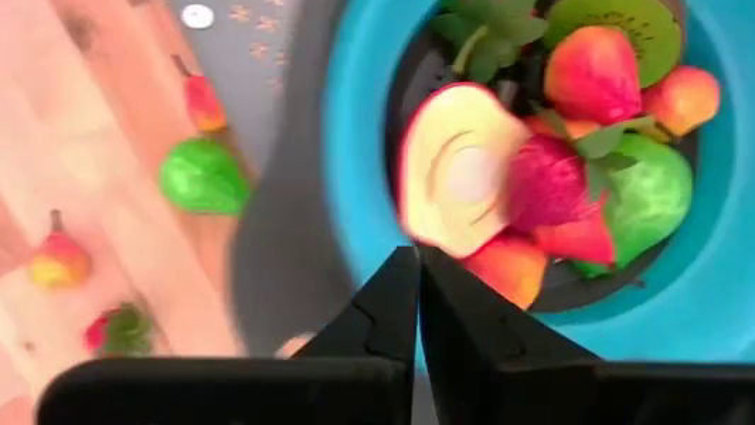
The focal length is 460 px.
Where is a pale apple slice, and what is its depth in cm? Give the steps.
Location: (466, 135)
Opposite edges: (399, 154), (502, 179)
Apparent span = sqrt((502 - 399)^2 + (179 - 154)^2) = 106 px
True span: about 3.9 cm
Depth = focal length * true span / apparent span = 460 * 3.9 / 106 = 16.9 cm
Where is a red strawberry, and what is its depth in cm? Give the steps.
Location: (548, 203)
Opposite edges: (528, 138), (558, 224)
Apparent span = sqrt((558 - 528)^2 + (224 - 138)^2) = 91 px
True span: about 3.0 cm
Depth = focal length * true span / apparent span = 460 * 3.0 / 91 = 15.2 cm
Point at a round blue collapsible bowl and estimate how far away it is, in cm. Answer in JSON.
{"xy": [731, 305], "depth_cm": 16.3}
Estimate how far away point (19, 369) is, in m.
0.302
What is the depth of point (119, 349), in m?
0.281
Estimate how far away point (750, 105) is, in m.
0.176
